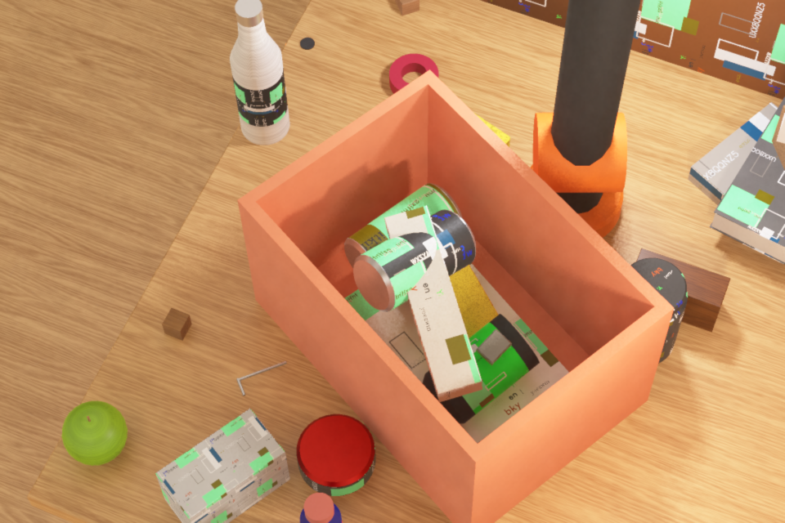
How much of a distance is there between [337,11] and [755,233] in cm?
61.0

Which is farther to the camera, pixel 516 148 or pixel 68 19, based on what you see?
pixel 68 19

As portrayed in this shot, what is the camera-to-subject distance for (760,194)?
190.1cm

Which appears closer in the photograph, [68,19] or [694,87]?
[694,87]

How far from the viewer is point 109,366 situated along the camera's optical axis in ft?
6.149

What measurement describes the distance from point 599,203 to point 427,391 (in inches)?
16.85

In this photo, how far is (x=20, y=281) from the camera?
2.950 meters

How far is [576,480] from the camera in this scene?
1.799 meters

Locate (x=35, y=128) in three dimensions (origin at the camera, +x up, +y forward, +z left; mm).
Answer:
(249, 3111, 670)

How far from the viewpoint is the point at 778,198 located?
6.227 feet

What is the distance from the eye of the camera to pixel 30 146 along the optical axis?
3091 mm

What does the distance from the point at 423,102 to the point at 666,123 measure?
14.49 inches

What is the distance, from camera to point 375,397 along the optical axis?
1733 mm

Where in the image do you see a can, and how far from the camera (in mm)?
(412, 260), 1715 mm

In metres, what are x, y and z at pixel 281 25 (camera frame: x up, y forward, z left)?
(0.458, 3.222, 0.215)

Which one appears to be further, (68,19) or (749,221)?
(68,19)

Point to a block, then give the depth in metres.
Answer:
[493,346], 1.740 metres

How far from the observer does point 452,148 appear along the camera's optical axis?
6.039 ft

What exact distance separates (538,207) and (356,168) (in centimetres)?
21.2
